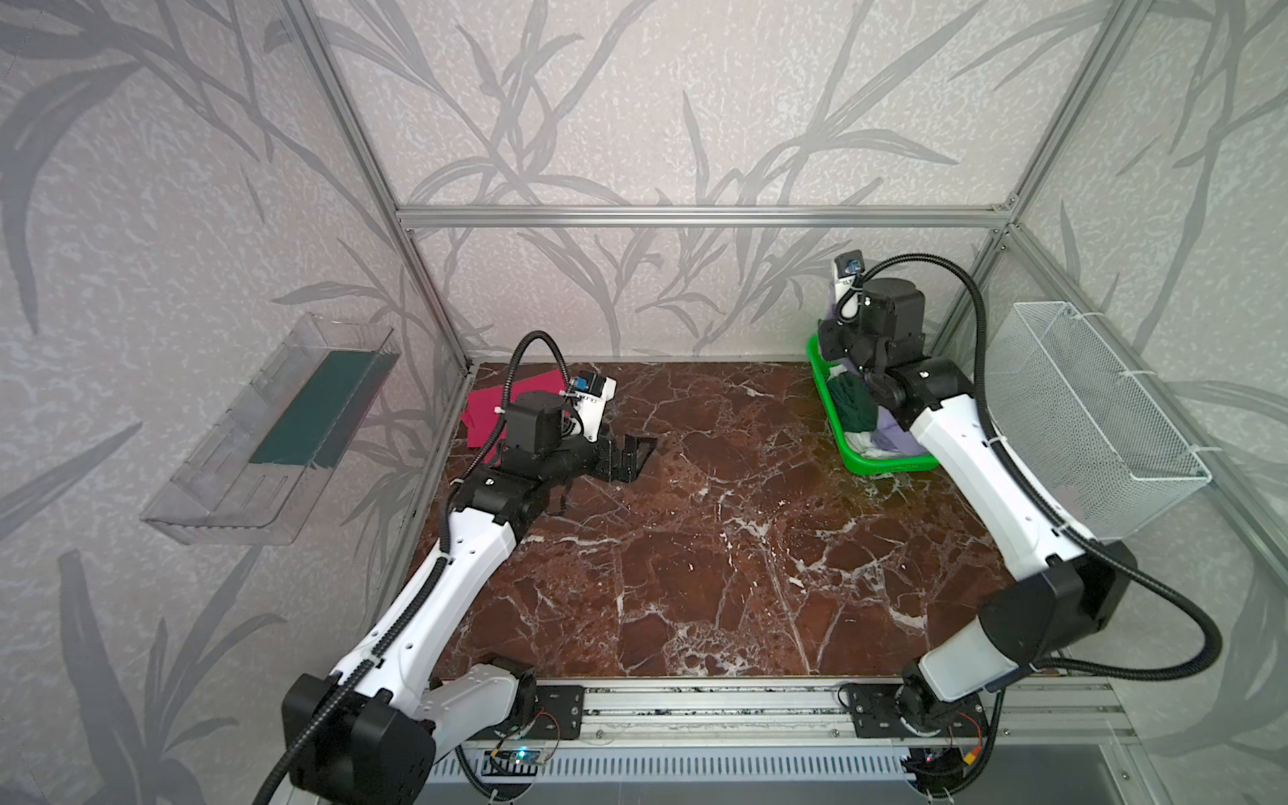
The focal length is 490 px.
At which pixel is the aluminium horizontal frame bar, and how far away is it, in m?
(955, 215), 0.970 m
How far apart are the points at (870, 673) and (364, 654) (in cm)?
73.0
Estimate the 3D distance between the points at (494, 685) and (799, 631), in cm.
48.7
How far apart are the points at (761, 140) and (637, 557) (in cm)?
79.1
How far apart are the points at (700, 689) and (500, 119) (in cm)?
101.1
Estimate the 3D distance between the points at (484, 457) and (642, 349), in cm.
72.0
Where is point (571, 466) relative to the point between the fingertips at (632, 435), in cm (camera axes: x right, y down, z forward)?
-6.7, 3.2, -12.7
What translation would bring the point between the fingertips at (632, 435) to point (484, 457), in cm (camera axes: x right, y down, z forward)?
-15.9, 1.3, -18.3
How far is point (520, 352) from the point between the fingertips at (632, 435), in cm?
24.8
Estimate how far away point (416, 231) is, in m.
1.004
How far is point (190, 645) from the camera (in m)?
0.580
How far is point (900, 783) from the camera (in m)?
0.698
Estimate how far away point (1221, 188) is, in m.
0.623
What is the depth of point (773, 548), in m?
0.926
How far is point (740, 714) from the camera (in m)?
0.765
